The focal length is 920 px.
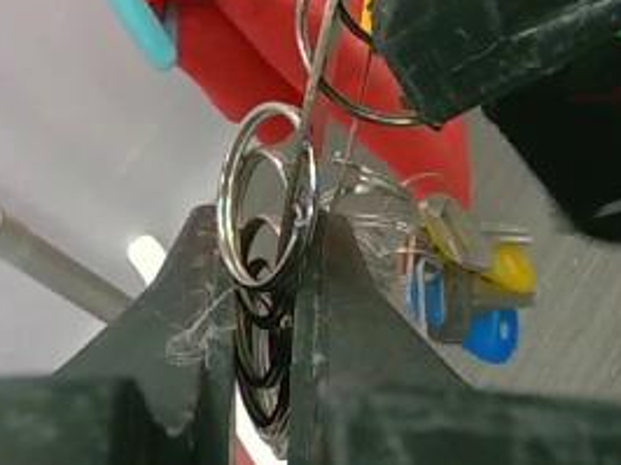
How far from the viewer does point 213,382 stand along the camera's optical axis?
0.08 metres

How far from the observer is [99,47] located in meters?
0.72

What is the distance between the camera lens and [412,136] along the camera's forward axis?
1.479 feet

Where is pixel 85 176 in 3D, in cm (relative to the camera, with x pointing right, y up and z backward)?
(-18.9, 4.7, -75.8)

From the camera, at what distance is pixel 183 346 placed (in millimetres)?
90

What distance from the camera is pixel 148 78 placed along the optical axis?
76.0 centimetres

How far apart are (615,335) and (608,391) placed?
0.110 ft

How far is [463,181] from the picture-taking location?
0.50 m

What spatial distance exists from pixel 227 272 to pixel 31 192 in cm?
65.6

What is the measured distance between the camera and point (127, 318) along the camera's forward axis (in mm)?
99

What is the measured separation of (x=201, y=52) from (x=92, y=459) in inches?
13.52

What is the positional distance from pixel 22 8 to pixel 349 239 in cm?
61.0

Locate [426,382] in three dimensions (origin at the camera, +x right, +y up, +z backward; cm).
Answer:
(1.0, -1.3, -8.3)

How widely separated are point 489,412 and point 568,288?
1.870ft

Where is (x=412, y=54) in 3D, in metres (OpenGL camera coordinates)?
(0.010, 0.018, -0.092)

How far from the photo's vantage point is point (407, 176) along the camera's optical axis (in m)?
0.46

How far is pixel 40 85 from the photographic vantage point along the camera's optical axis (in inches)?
27.72

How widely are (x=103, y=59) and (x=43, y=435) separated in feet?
2.38
